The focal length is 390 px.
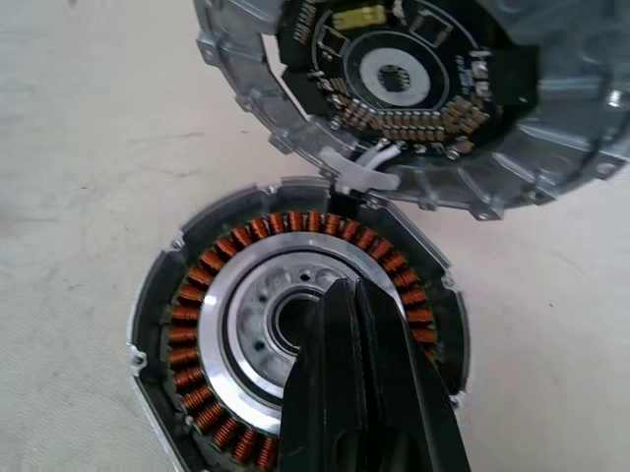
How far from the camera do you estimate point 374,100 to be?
0.093m

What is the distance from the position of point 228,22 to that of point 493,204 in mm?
75

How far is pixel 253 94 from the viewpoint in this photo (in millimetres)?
103

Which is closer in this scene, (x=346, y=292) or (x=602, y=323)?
(x=346, y=292)

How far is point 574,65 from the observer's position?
0.200ft

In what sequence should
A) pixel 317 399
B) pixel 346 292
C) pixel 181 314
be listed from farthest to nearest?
1. pixel 181 314
2. pixel 346 292
3. pixel 317 399

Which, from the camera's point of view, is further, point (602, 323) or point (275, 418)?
point (602, 323)

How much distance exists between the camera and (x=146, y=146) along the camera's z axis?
6.82 inches

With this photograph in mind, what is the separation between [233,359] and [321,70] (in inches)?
2.99

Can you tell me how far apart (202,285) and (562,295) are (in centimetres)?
12.6

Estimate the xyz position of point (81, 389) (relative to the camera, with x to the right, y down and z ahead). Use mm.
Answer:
(-70, 48, 120)

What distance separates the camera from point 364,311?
3.13 inches

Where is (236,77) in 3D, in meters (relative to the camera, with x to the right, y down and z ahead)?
(-0.018, -0.040, 0.099)

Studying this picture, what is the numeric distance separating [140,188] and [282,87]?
0.090 meters

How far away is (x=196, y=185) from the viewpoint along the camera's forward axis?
16.3 cm

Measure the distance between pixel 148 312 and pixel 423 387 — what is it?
0.076 meters

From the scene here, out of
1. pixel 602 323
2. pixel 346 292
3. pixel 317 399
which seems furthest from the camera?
pixel 602 323

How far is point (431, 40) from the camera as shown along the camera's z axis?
0.073 metres

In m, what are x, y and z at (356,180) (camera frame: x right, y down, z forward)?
(0.014, -0.016, 0.116)

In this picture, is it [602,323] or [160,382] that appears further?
[602,323]

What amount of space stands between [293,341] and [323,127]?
5.9 cm

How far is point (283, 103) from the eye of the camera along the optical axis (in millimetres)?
104

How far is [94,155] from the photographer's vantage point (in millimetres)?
169
